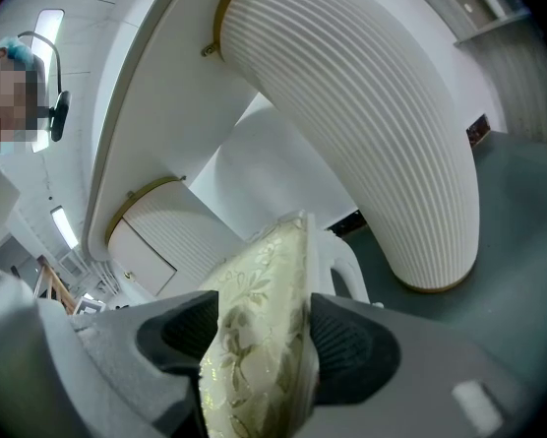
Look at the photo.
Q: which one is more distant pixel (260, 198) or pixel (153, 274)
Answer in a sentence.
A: From the camera's viewpoint, the farther of pixel (260, 198) and pixel (153, 274) is pixel (260, 198).
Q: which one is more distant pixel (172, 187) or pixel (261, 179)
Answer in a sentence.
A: From the camera's viewpoint, the farther of pixel (172, 187) and pixel (261, 179) is pixel (261, 179).
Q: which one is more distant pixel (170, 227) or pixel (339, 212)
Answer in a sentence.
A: From the camera's viewpoint, the farther of pixel (170, 227) and pixel (339, 212) is pixel (339, 212).
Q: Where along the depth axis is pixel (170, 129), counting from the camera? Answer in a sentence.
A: The distance from the camera to pixel (170, 129) is 11.0 inches.
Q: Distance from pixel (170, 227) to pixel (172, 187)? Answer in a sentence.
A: The distance of pixel (172, 187) from pixel (170, 227) is about 5.8 inches.
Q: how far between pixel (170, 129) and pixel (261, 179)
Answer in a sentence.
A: The vector from pixel (170, 129) to pixel (261, 179) has a length of 17.5 inches.
